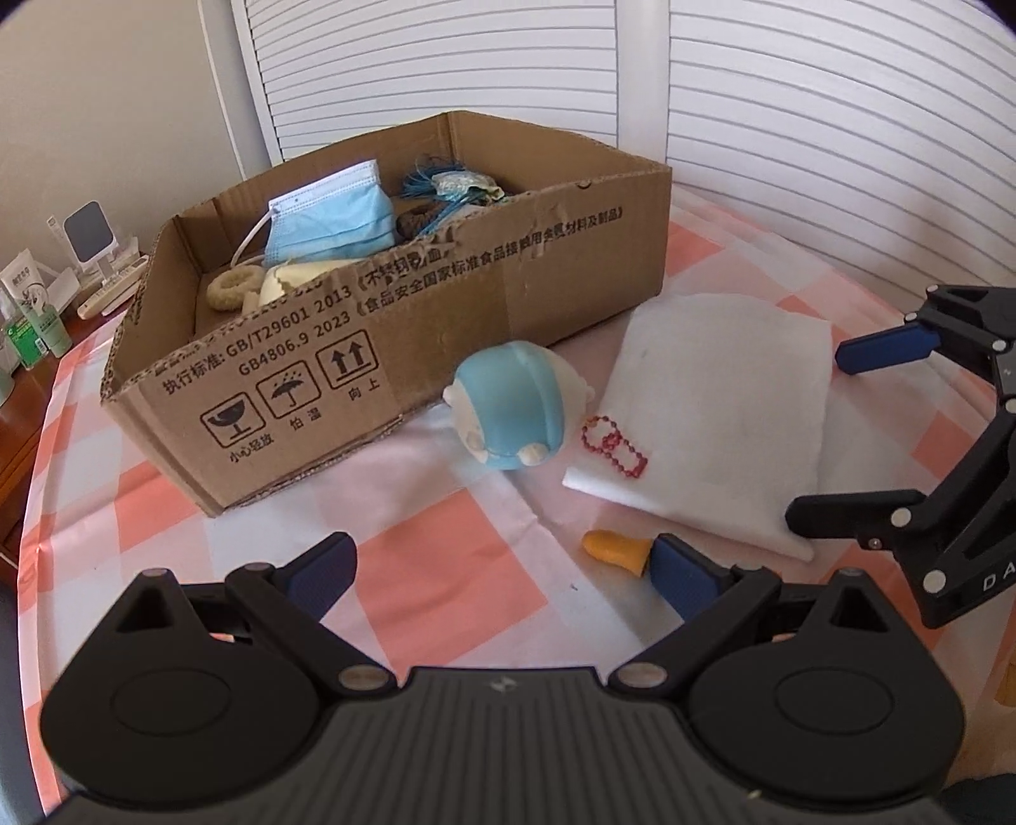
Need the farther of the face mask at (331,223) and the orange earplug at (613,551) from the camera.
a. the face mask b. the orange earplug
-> a.
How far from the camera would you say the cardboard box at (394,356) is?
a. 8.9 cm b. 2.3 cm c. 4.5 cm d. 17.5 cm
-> d.
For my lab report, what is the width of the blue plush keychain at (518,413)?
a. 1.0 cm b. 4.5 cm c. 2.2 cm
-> b.
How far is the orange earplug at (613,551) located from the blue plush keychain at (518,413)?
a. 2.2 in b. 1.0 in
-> a.
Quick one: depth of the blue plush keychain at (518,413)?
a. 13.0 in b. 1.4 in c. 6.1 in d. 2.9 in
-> c.
